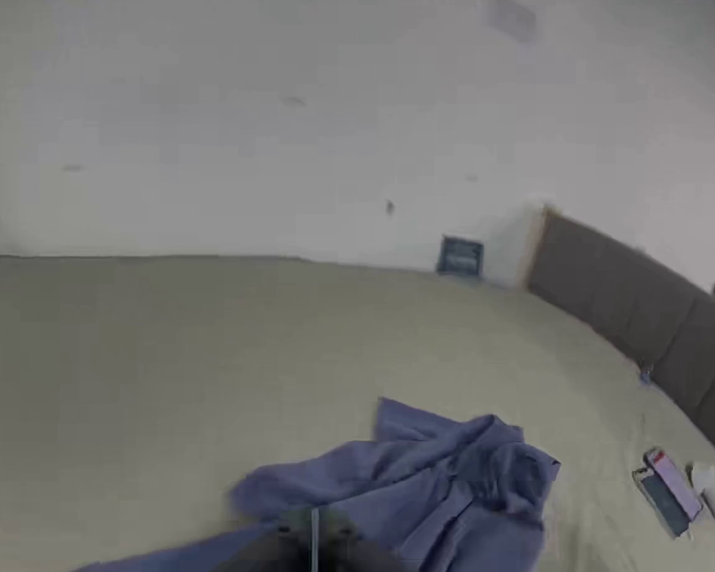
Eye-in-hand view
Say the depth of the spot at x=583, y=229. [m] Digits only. 1.029
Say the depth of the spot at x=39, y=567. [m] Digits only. 0.138
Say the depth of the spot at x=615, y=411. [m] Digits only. 0.571
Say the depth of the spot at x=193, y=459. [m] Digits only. 0.306
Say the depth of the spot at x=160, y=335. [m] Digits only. 0.513
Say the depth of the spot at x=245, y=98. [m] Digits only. 0.877
